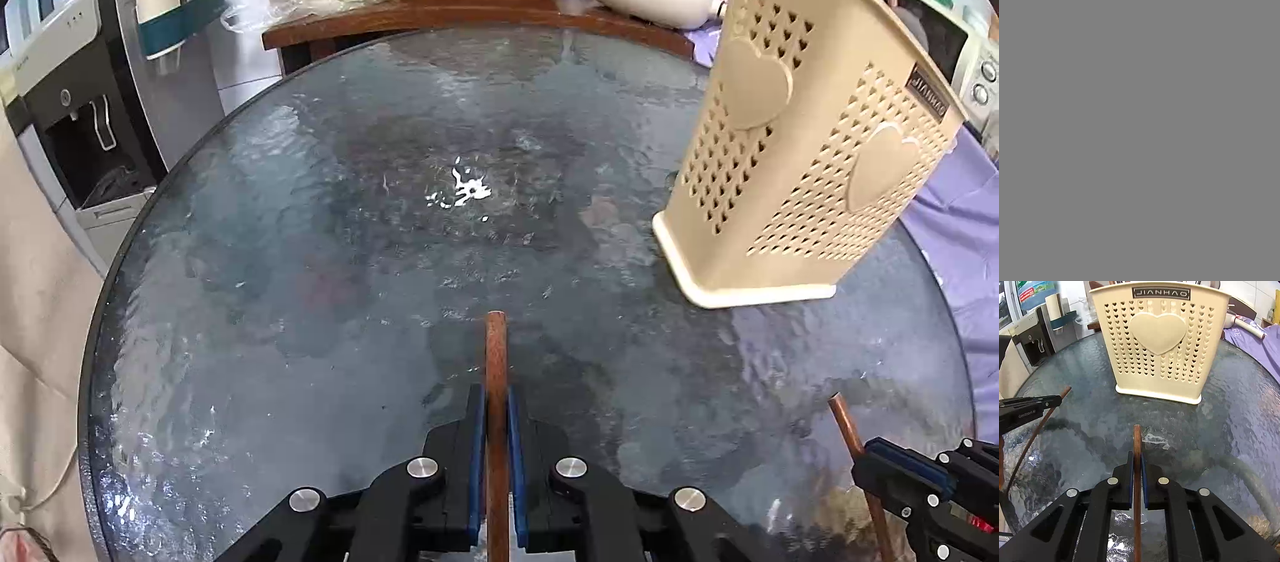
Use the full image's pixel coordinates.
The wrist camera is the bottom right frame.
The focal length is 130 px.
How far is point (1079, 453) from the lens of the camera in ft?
0.50

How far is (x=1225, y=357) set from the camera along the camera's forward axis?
28.3 centimetres

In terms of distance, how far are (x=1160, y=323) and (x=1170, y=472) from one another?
0.506 ft

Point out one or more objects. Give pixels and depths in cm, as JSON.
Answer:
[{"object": "cream perforated utensil holder", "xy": [1160, 346], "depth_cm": 12.4}]

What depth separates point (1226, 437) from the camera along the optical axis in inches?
5.98

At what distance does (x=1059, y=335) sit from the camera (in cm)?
58.8

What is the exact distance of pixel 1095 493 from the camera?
64mm

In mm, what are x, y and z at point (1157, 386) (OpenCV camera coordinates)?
(24, -49, 178)

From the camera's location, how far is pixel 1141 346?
0.13 metres

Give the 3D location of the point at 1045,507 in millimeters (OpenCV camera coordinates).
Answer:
(-117, 108, 109)

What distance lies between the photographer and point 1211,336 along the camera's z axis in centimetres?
9.7

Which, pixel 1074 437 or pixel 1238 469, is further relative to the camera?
pixel 1074 437

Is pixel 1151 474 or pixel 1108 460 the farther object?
pixel 1108 460

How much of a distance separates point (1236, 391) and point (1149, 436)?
0.19m

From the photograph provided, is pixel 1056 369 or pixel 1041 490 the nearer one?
pixel 1041 490

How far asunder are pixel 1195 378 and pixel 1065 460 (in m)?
0.20

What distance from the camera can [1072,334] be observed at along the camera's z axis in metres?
0.69

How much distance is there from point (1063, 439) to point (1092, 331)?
2.798 feet
